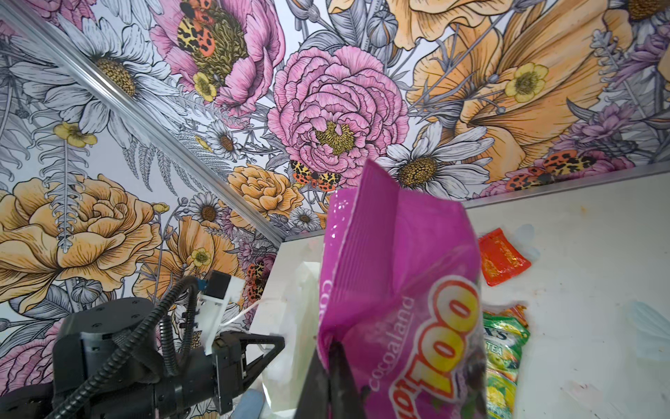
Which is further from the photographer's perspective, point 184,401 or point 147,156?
point 147,156

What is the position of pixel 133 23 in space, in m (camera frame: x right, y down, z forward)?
(-0.416, -0.399, 0.505)

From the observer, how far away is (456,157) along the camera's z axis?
0.56 m

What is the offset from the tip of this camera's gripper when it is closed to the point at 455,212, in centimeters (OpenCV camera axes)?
(5.7, -5.4, 1.0)

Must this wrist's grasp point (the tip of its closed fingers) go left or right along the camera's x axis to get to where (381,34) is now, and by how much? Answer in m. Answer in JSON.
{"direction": "right", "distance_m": 0.095}

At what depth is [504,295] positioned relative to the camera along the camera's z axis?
0.47m

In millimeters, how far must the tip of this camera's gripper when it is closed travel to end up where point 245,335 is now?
271

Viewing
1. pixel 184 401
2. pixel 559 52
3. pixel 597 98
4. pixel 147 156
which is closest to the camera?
pixel 184 401

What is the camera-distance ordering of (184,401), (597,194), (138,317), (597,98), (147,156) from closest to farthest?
(138,317) → (184,401) → (597,98) → (597,194) → (147,156)

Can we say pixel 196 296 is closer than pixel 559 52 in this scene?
Yes

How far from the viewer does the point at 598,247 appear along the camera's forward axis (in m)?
0.43

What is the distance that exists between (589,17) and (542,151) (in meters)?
0.22

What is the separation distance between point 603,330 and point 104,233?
3.376 feet

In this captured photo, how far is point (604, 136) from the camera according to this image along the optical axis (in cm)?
45.2

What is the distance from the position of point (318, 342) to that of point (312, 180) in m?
0.67

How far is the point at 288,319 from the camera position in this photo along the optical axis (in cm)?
37.1

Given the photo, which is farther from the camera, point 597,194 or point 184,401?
point 597,194

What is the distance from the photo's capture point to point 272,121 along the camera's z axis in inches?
23.94

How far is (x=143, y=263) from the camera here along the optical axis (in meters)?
0.65

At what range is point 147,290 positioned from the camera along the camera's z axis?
2.111ft

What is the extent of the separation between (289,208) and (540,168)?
0.73 m

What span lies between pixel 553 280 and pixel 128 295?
0.96 metres

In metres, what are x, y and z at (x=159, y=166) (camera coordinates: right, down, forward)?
(-0.512, -0.159, 0.715)

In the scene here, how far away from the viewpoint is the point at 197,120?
66.3 cm

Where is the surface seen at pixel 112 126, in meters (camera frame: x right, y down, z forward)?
(-0.582, -0.242, 0.636)

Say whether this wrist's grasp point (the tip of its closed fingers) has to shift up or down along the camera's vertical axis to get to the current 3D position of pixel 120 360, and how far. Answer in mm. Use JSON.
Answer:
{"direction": "down", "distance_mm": 51}

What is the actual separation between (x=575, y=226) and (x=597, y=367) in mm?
242
